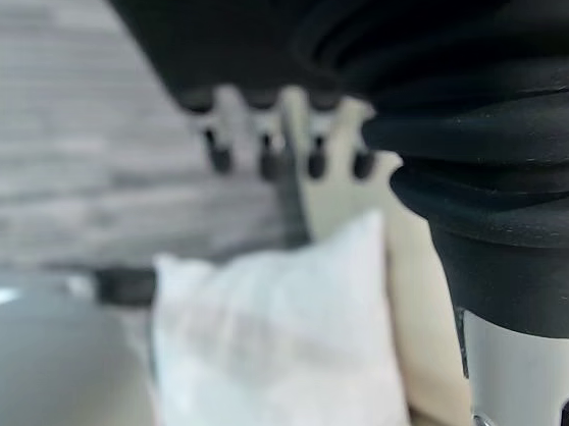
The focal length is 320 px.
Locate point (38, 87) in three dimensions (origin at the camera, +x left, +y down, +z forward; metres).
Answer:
(0.442, -0.225, 0.621)

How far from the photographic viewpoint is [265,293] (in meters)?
0.439

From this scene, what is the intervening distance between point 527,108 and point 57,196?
69.9 cm

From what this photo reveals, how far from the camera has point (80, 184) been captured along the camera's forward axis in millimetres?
612

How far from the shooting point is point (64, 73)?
0.640 m

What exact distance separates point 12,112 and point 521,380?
0.777m

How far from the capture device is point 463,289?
0.259 ft

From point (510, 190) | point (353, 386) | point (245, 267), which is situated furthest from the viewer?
point (245, 267)

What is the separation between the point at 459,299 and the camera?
8.2cm

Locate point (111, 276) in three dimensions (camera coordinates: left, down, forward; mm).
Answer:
(303, 113, 578)

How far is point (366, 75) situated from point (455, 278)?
0.055 metres

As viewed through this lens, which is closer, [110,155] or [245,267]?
[245,267]

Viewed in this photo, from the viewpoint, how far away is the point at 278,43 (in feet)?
0.270

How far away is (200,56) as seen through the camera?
0.089 meters

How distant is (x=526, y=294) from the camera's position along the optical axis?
0.066m

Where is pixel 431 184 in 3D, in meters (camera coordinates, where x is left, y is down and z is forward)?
(-0.034, -0.006, 0.071)

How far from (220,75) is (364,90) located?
0.143 ft

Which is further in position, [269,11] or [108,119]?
[108,119]

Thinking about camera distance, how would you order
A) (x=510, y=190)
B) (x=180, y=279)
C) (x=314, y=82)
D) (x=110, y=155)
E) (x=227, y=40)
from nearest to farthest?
(x=510, y=190) < (x=227, y=40) < (x=314, y=82) < (x=180, y=279) < (x=110, y=155)

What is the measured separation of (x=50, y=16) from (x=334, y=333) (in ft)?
2.514

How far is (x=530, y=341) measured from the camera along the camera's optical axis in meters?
0.070

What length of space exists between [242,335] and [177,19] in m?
0.421

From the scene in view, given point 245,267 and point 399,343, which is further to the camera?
point 245,267
